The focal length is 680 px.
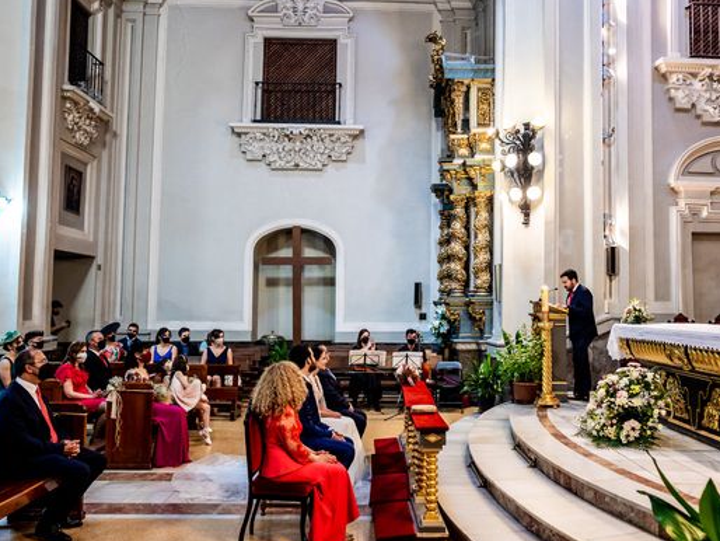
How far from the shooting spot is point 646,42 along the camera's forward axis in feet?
30.7

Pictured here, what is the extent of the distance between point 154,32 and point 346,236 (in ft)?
20.2

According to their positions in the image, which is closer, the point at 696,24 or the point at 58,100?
the point at 696,24

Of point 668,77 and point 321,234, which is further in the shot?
point 321,234

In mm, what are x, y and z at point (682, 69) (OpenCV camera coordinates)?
(4549, -2833, 9286)

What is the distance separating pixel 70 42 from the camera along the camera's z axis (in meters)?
13.2

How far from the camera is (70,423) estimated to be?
6.50m

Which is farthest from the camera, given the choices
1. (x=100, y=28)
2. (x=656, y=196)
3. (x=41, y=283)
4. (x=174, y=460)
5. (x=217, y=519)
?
(x=100, y=28)

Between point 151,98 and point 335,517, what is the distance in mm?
12492

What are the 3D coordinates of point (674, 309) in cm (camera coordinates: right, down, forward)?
(437, 53, 919)

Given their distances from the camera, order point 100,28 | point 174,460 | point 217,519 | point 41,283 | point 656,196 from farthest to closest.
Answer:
point 100,28, point 41,283, point 656,196, point 174,460, point 217,519

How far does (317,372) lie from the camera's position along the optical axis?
6.59 metres

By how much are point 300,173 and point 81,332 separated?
5.62 meters

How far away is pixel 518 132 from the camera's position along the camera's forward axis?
10.4m

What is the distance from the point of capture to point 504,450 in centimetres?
643

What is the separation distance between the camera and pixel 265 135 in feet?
48.6

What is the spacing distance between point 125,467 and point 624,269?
267 inches

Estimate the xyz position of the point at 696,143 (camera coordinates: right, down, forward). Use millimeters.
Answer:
(4781, -1800, 9357)

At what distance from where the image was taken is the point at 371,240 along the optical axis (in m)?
14.7

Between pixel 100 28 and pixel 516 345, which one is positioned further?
pixel 100 28

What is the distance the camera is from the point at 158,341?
10611mm

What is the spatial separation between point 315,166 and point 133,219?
4.10 meters

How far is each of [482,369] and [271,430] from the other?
5.99 m
